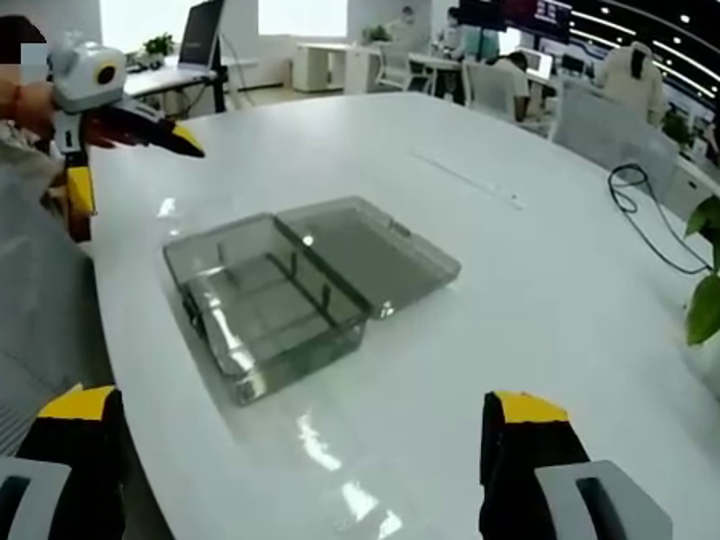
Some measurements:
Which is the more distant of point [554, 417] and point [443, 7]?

point [443, 7]

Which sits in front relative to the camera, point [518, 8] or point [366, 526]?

Going with point [366, 526].

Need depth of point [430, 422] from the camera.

The depth is 22.5 centimeters.

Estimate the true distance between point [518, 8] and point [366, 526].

I'd say 297.9 centimeters.

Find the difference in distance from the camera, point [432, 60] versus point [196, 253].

281.7 centimeters.

